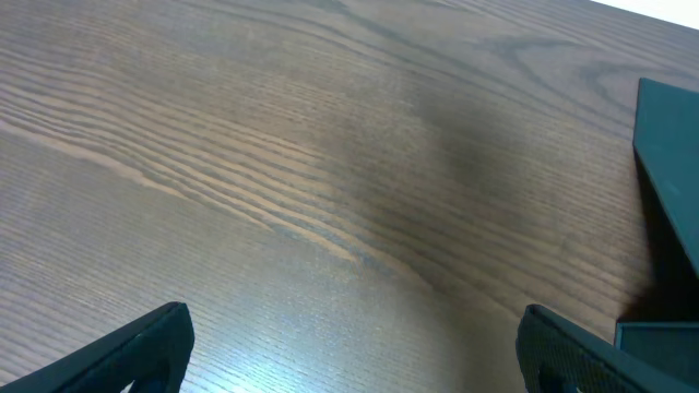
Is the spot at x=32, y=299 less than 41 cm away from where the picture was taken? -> Yep.
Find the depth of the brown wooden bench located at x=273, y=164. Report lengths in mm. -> 311 mm.
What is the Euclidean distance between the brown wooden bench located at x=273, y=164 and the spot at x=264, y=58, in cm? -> 11 cm.
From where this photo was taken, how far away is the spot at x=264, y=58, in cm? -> 35 cm.
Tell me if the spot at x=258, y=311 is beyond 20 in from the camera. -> Nope.
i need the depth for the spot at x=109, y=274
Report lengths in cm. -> 28 cm.
